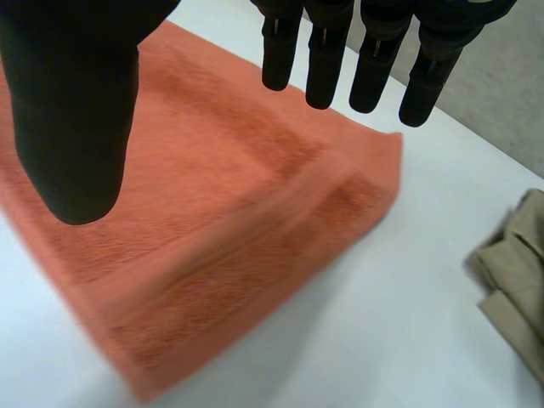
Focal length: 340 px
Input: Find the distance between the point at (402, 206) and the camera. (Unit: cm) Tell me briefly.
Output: The depth at the point at (402, 206) is 33.5 cm.
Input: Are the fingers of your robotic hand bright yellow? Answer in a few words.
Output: No, they are black.
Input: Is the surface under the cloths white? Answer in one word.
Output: Yes
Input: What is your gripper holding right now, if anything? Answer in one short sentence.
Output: The gripper doesn't appear to be holding anything.
